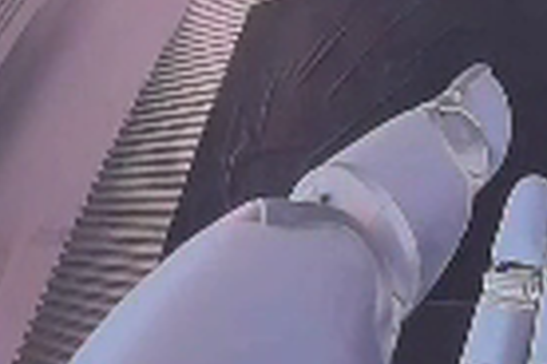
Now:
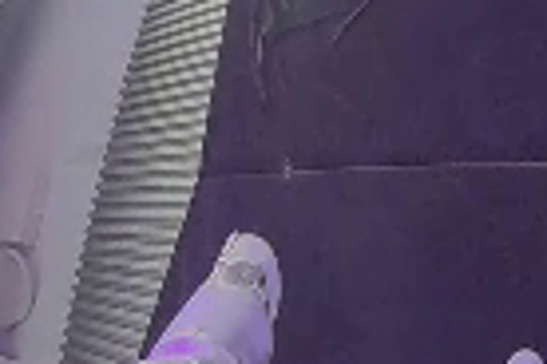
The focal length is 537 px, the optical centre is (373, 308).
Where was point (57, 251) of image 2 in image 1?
[3, 326]
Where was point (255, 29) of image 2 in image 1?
[227, 151]
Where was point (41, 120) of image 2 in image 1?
[12, 196]
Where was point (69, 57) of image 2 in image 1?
[48, 143]
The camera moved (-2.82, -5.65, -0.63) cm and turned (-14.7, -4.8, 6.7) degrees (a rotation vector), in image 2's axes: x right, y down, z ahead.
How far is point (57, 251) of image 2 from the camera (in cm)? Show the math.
Same point in image 1: (3, 326)
Lens distortion: too large to triangulate
Depth by eye ≈ 129.1 cm
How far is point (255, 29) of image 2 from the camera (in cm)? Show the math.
Same point in image 1: (227, 151)
Lens distortion: too large to triangulate
Depth by eye ≈ 112.1 cm
